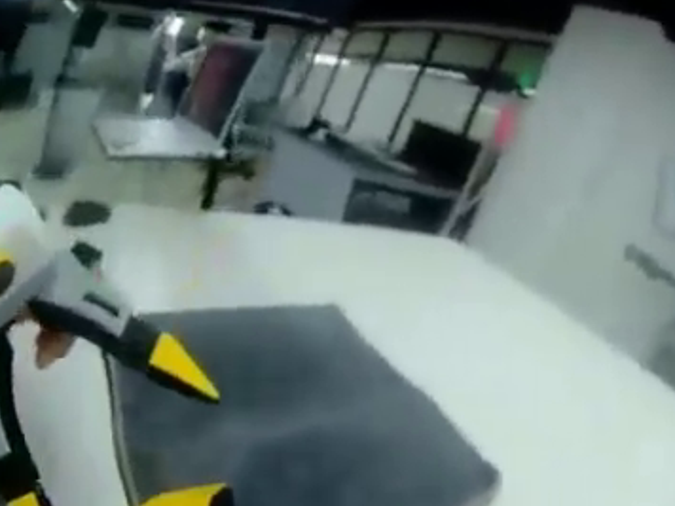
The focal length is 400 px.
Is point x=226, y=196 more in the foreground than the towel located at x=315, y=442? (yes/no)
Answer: No
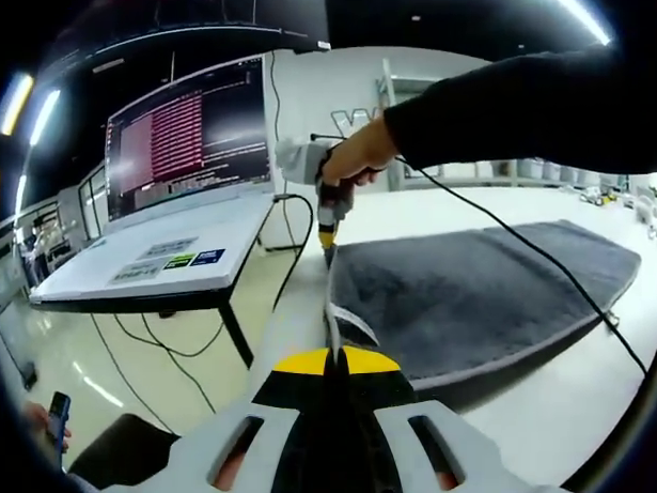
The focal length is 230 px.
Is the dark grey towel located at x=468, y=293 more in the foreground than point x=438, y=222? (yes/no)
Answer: Yes
